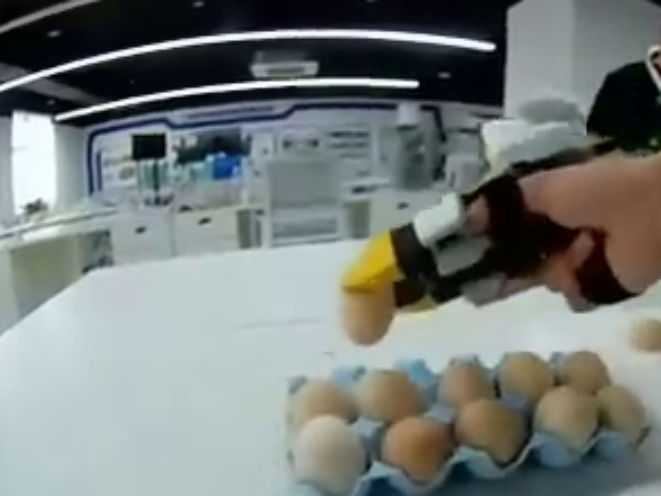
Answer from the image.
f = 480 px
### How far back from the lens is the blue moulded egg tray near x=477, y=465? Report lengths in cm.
23.7

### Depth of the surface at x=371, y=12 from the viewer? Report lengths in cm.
452.7

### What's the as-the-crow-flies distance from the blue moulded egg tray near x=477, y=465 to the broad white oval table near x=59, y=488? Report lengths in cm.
29.8

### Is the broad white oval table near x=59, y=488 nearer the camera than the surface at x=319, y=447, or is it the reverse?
surface at x=319, y=447

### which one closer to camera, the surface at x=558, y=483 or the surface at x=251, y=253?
surface at x=558, y=483

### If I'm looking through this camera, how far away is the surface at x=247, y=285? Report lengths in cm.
82.8

